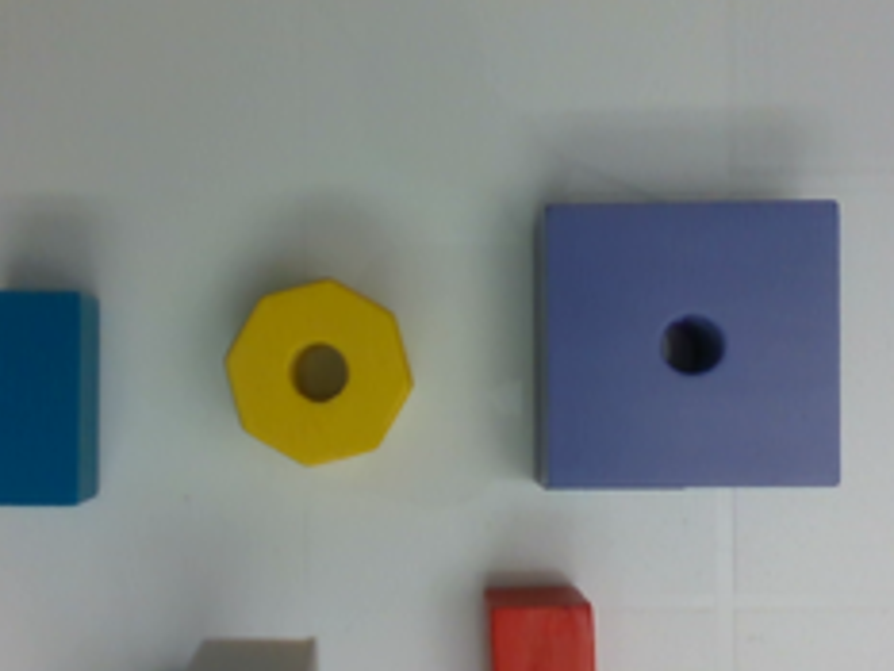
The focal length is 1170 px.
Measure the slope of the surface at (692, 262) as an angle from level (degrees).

2

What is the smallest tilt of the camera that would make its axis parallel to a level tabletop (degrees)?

87

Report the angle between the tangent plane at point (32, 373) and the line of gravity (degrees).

89

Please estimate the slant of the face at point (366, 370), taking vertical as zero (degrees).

88

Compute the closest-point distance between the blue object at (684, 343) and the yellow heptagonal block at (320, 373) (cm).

4

